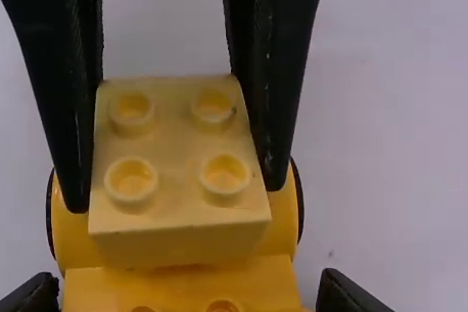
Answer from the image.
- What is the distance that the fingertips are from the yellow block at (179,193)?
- 3 cm
